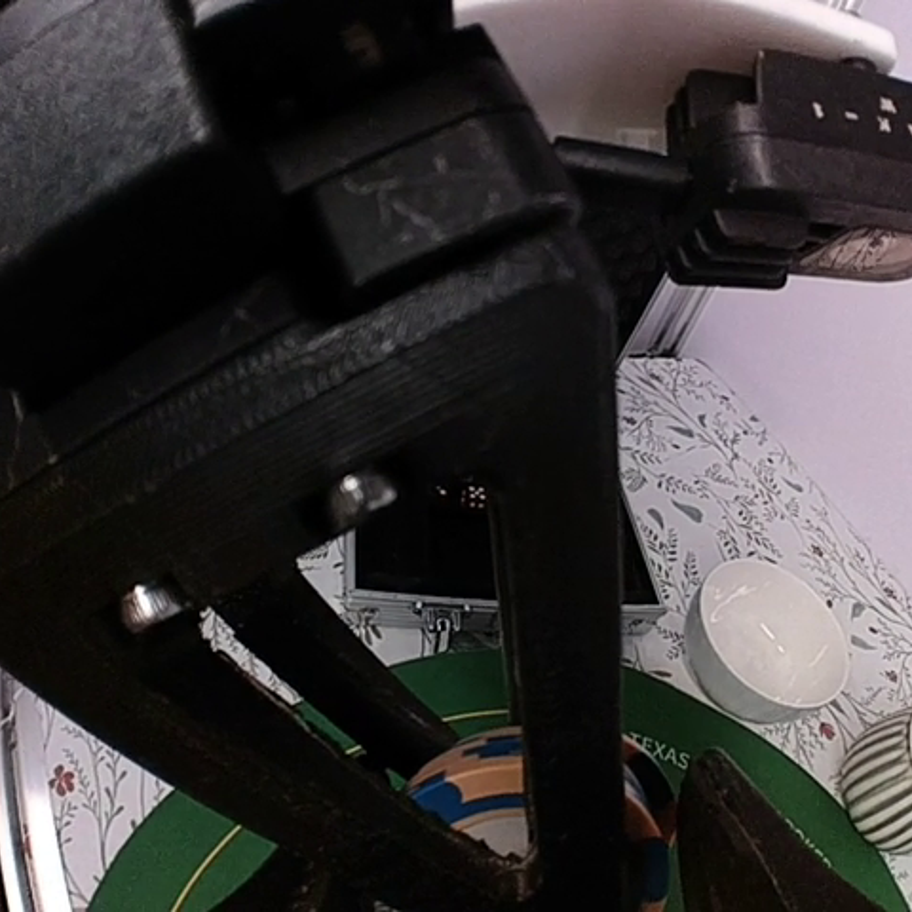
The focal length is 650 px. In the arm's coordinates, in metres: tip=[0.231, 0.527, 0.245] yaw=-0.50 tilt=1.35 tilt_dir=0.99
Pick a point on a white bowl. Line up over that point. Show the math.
White bowl: pixel (768, 656)
Where the gripper would land: below the picture
Offset right in the picture ≈ 0.240 m
Offset up in the picture ≈ 0.192 m
Picture right, in the arm's axes = (cos(yaw), sin(yaw)) = (cos(-0.50), sin(-0.50)) = (0.878, -0.479)
Picture up, in the arm's axes = (-sin(yaw), cos(yaw)) = (0.479, 0.878)
Move = offset right × picture right + offset up × picture up = 0.240 × (0.878, -0.479) + 0.192 × (0.479, 0.878) = (0.303, 0.054) m
Target = tip + move = (0.231, 0.527) + (0.303, 0.054) = (0.534, 0.581) m
Distance to move = √(0.303² + 0.054²) = 0.308 m
Lined up to begin with (within 0.02 m)? 0.308 ≥ 0.02, so no
